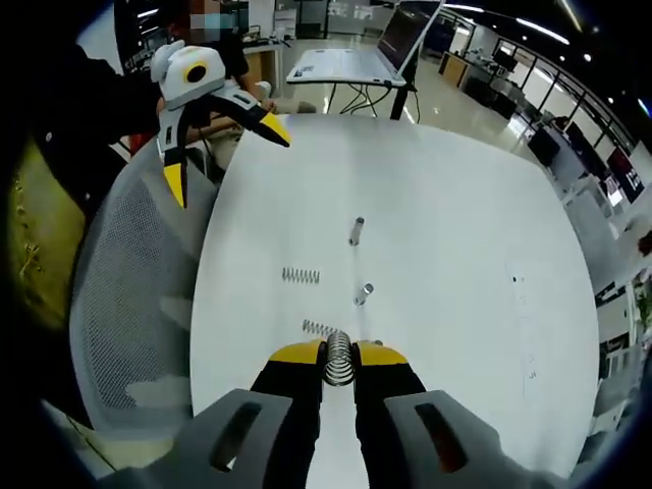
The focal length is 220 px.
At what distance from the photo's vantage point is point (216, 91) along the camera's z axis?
181 millimetres

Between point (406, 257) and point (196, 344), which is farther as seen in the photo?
point (406, 257)

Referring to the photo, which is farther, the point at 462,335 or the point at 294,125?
the point at 294,125

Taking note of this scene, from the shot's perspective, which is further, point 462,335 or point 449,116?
point 449,116

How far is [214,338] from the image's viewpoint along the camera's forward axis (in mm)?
249

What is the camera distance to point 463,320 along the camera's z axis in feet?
0.946

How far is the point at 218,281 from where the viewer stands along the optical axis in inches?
11.29

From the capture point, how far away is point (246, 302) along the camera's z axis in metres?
0.278

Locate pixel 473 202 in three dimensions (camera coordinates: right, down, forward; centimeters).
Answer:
(31.1, -10.5, 40.8)

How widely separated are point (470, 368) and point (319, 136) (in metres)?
0.556

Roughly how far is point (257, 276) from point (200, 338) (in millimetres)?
130

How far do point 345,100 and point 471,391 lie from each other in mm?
2438

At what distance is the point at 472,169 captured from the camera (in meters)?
0.466

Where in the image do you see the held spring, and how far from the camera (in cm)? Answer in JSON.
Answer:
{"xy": [338, 360], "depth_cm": 10.5}

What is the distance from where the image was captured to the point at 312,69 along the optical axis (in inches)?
15.05

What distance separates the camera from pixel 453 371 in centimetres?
25.1

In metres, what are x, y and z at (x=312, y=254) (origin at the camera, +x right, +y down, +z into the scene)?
(-0.034, 0.008, 0.320)

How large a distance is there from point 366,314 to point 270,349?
0.138 metres
